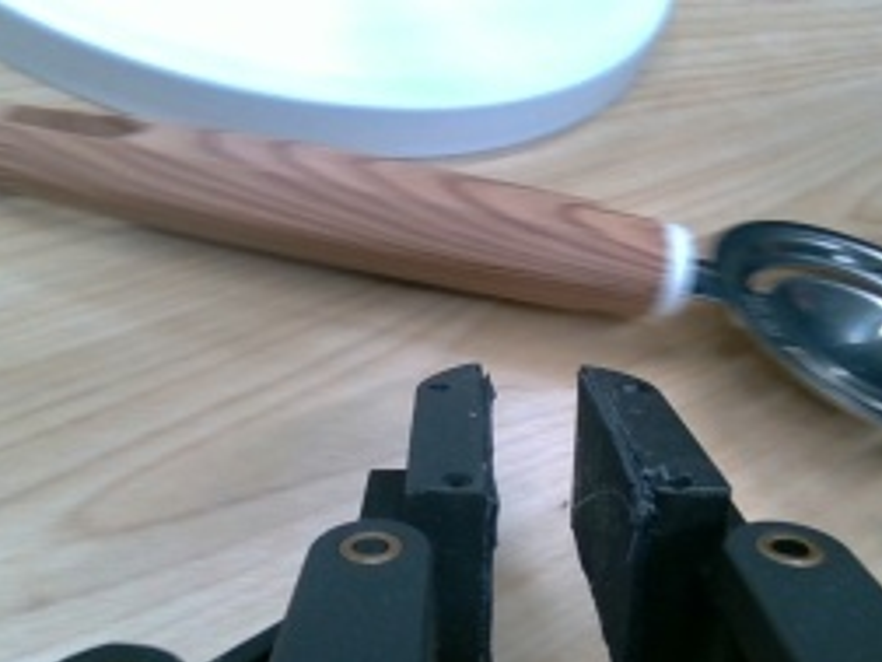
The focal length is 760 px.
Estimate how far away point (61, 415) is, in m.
0.111
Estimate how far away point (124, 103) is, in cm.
14.2
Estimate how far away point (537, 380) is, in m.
0.136
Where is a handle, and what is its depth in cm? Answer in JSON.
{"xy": [400, 218], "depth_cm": 12.5}
